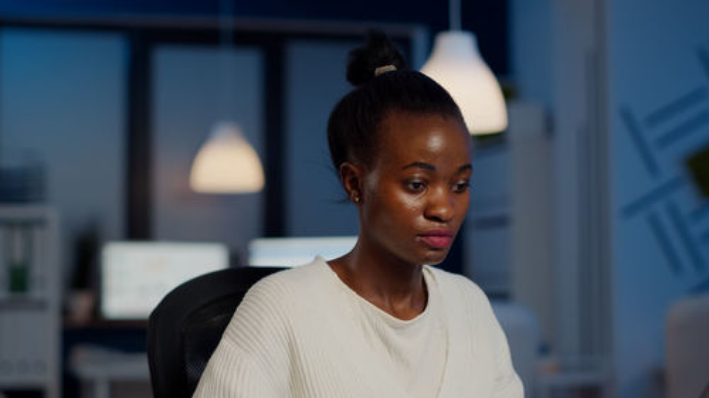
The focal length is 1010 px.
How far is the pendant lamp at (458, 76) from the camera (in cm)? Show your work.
Opposite edges: (438, 33), (491, 134)
Real span ≈ 35.4 cm
Span in pixels = √((491 - 438)² + (134 - 33)²) = 114 px
Depth = focal length × real span / span in pixels = 1010 × 35.4 / 114 = 313.6 cm
